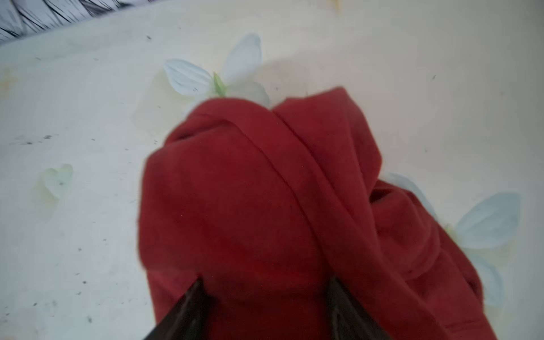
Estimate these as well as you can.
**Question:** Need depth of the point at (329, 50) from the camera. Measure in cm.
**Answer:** 18.8

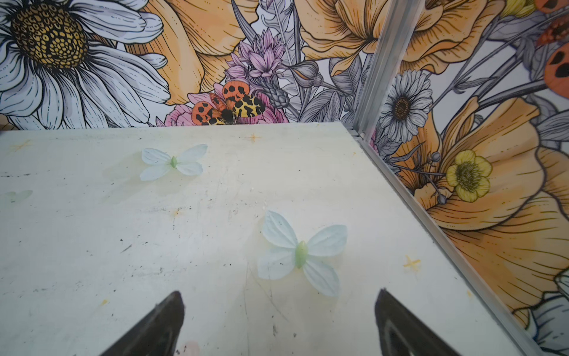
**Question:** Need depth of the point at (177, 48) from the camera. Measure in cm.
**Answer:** 34.3

